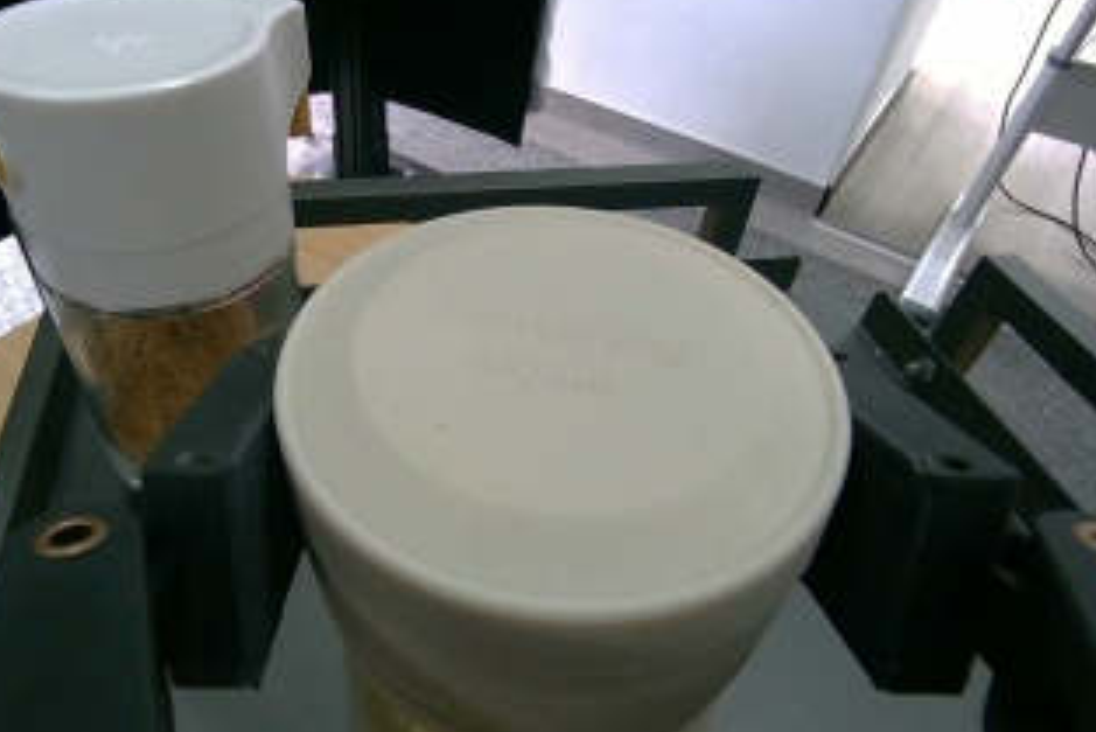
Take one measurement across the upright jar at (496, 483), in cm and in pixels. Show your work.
Physical size ≈ 4.7 cm
Endpoints: (295, 483), (842, 483)
Size in pixels = 842 − 295 = 547 px
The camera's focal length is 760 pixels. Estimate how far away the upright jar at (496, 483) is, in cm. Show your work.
Depth = focal length × physical size ÷ size in pixels = 760 × 4.7 ÷ 547 = 6.5 cm
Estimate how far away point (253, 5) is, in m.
0.153
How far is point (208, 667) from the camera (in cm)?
7.0
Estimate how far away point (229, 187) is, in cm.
14.7
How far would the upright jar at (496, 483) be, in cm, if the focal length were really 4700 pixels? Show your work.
Depth = focal length × physical size ÷ size in pixels = 4700 × 4.7 ÷ 547 = 40.4 cm
